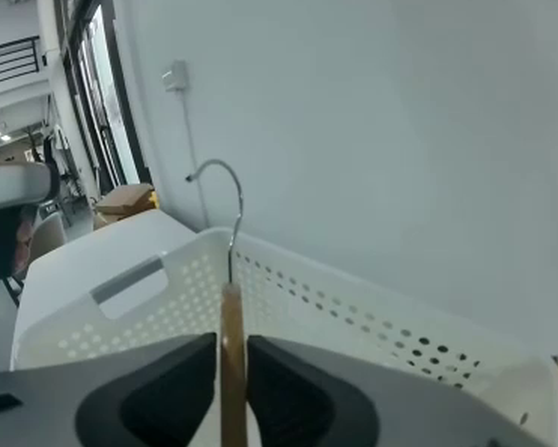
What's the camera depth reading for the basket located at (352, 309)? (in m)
Roughly 0.205 metres.
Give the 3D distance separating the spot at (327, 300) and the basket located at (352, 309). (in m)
Roughly 0.026 metres.
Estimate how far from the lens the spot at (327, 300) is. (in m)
Roughly 0.219 metres.
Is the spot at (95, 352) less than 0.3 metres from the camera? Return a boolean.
True
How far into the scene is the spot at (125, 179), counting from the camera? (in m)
Roughly 2.120 metres.
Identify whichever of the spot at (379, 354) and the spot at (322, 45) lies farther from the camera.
The spot at (322, 45).
